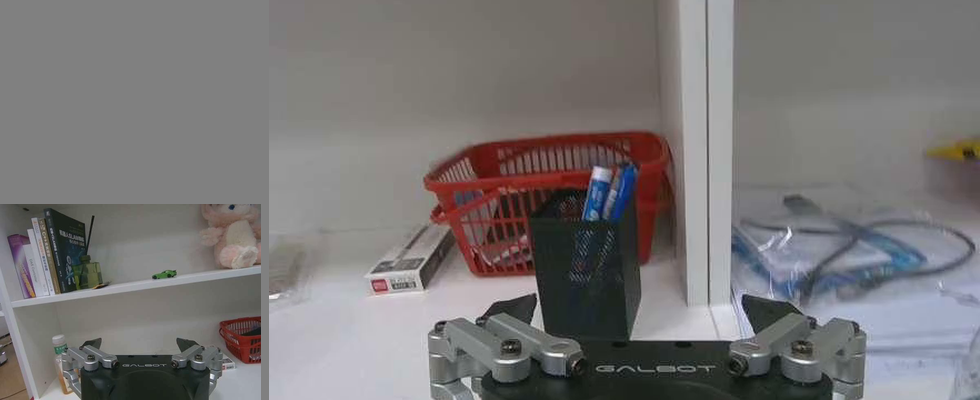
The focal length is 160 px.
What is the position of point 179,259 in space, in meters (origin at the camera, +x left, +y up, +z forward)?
(-0.203, 0.187, 0.669)

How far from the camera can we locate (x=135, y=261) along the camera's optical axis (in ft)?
2.228

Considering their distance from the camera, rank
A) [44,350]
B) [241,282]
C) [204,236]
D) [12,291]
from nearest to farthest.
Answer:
[12,291] → [204,236] → [44,350] → [241,282]

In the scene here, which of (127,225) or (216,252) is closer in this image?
(216,252)

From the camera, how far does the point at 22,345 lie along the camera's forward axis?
0.514 meters

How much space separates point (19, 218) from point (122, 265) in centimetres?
41.2

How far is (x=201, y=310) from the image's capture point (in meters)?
0.707

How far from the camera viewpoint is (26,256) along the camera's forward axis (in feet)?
1.692

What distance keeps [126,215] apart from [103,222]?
9.9cm

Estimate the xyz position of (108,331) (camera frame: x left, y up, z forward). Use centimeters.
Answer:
(10.5, -13.0, 74.7)

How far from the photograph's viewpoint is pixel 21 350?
0.515 m

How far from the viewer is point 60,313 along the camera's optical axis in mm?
740

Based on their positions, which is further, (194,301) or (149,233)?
(194,301)

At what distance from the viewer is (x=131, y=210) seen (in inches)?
25.15

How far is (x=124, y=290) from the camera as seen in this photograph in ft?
1.520

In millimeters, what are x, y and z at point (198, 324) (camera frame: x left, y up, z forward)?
(-305, -91, 720)

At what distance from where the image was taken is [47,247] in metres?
0.501

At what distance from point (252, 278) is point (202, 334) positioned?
12.38 inches

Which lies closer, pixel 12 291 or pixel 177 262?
pixel 12 291

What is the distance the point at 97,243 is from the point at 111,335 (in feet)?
1.354

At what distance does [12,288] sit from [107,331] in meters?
0.402

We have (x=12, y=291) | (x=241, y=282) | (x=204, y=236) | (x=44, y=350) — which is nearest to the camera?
(x=12, y=291)

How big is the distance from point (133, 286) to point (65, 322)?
44.9 cm
